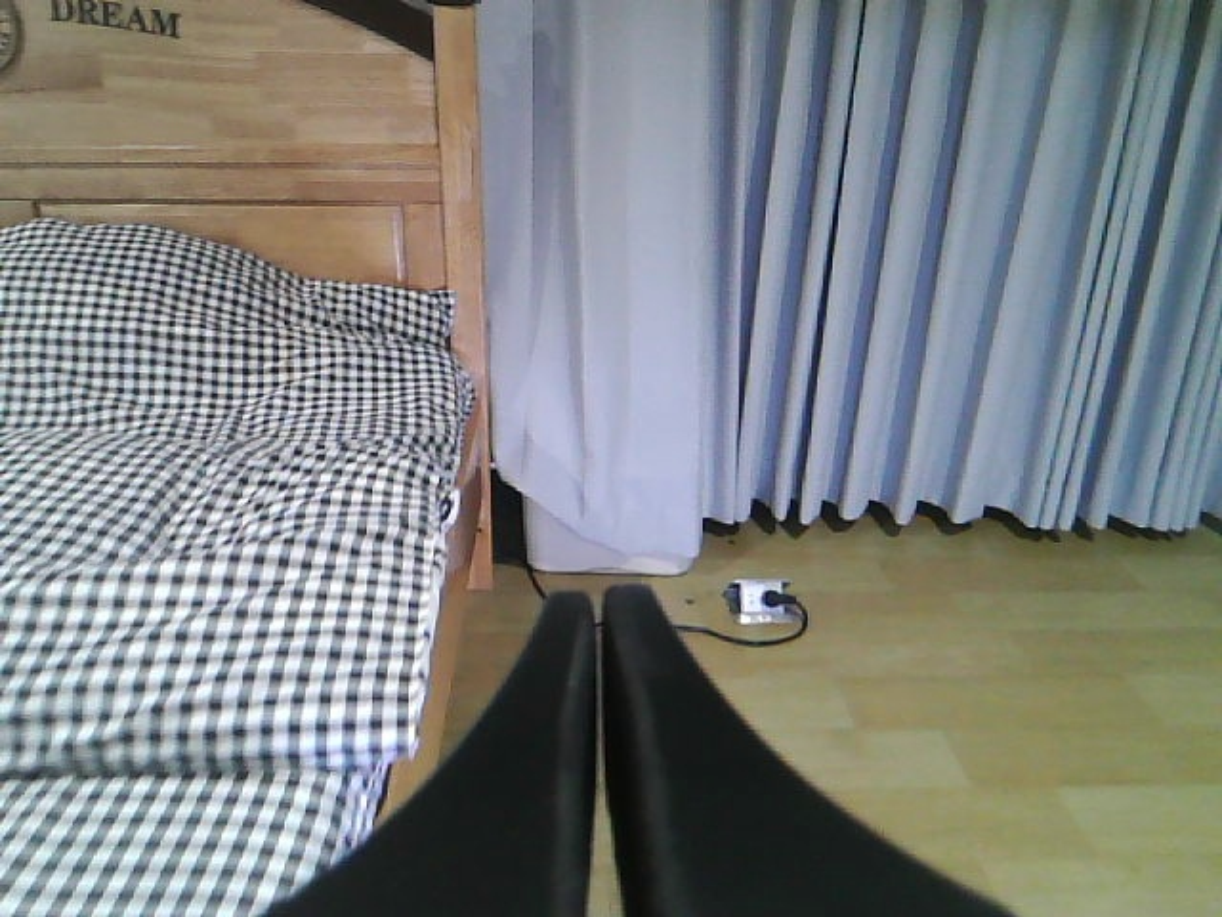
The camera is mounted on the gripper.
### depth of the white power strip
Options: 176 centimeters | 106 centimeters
176 centimeters

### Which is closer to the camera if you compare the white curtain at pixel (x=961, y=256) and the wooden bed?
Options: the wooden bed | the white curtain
the wooden bed

